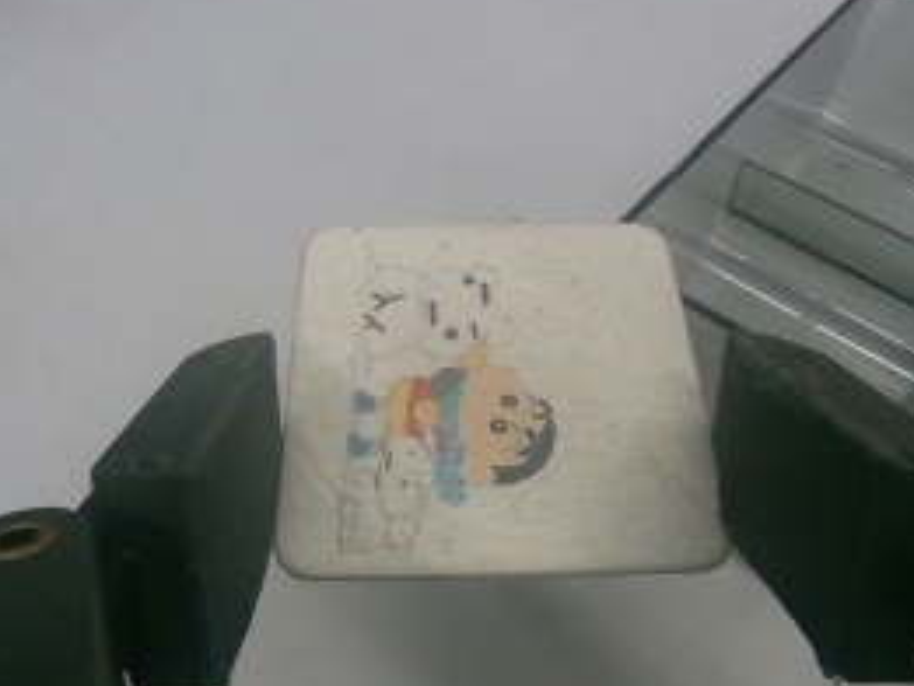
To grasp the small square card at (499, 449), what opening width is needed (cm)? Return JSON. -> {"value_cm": 5.1}
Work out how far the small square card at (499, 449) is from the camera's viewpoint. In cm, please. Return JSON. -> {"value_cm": 9.1}
